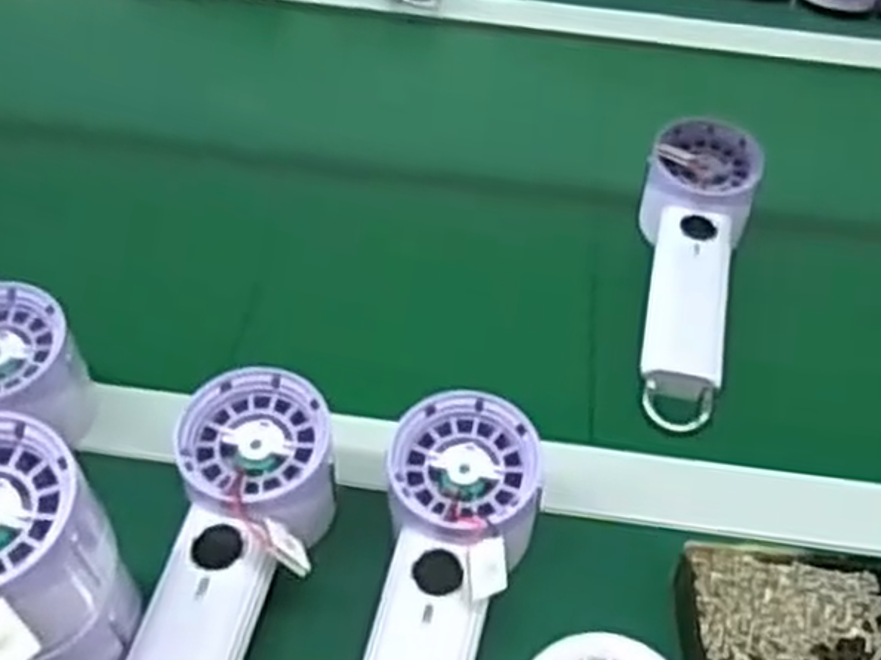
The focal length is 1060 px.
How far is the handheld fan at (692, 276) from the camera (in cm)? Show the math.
Opposite edges: (716, 119), (656, 428)
Real size ≈ 17.7 cm
Size in pixels = √((716 − 656)² + (428 − 119)²) = 315 px
Distance = focal length × real size / size in pixels = 1060 × 17.7 / 315 = 59.6 cm
